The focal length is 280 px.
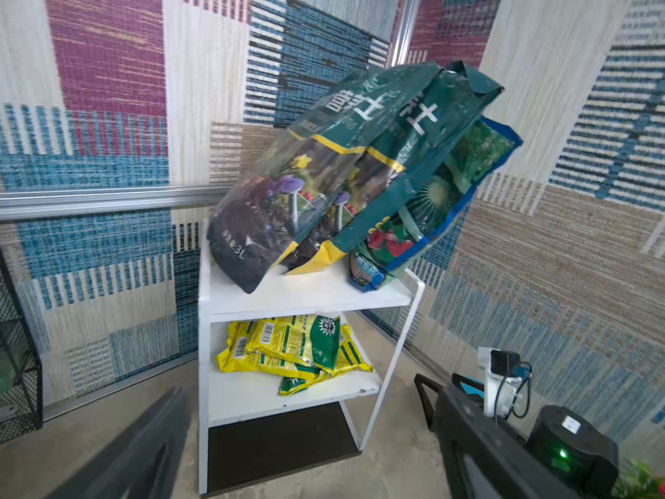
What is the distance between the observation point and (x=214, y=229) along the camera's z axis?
33.7 cm

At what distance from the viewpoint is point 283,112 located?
21.93 inches

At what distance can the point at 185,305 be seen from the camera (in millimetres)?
627

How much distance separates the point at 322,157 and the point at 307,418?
0.500 m

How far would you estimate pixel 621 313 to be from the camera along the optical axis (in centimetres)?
53.3

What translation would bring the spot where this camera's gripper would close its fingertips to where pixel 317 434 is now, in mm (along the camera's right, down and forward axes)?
(-26, 293, 460)

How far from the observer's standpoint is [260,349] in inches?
16.65

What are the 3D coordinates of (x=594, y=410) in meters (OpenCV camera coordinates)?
(0.510, 0.294, 0.586)

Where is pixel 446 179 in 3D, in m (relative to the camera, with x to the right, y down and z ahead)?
(0.126, -0.074, 0.320)

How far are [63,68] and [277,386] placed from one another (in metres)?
0.507

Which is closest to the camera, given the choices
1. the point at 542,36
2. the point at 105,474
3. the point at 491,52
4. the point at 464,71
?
the point at 105,474

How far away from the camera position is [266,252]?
0.304m

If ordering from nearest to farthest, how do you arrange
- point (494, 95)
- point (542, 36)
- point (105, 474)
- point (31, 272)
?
point (105, 474) → point (494, 95) → point (31, 272) → point (542, 36)

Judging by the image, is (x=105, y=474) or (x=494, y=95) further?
(x=494, y=95)

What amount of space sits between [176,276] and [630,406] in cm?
90.2

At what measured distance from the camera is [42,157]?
14.35 inches

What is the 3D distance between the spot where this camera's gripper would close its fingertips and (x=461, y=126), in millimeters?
287

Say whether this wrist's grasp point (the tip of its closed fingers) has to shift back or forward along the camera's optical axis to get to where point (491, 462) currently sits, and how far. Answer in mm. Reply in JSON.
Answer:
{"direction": "back", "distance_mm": 25}

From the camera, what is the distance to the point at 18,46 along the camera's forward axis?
0.306 m

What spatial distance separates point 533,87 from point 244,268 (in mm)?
637

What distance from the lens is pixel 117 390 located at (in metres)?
0.556

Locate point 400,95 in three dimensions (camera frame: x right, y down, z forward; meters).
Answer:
(0.075, -0.164, 0.317)

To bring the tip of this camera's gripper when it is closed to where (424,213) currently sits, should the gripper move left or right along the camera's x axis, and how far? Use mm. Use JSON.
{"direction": "right", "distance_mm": 114}

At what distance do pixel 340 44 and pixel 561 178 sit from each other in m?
0.499

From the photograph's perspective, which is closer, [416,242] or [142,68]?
[416,242]

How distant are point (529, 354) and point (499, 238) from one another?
0.251m
